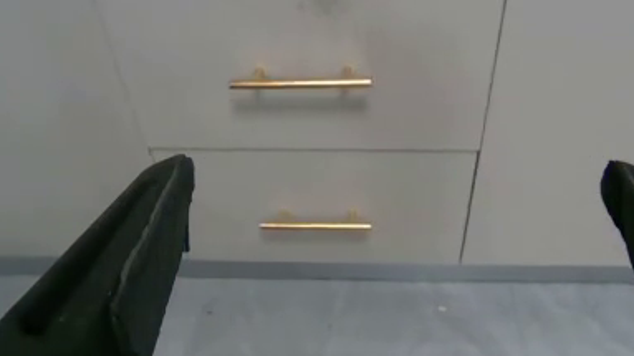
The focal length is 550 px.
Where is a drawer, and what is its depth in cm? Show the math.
Position in the image: (207, 24)
Edge pixels: (116, 57), (494, 57)
Size in the image = 494 - 116 = 378 px
Actual size ≈ 38.1 cm
Distance from the camera = focal length * actual size / size in the image = 550 * 38.1 / 378 = 55.4 cm
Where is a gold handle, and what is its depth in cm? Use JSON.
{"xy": [259, 81], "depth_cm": 54.6}
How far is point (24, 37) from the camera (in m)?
0.545
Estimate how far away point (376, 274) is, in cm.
82.7
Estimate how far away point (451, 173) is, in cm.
64.1
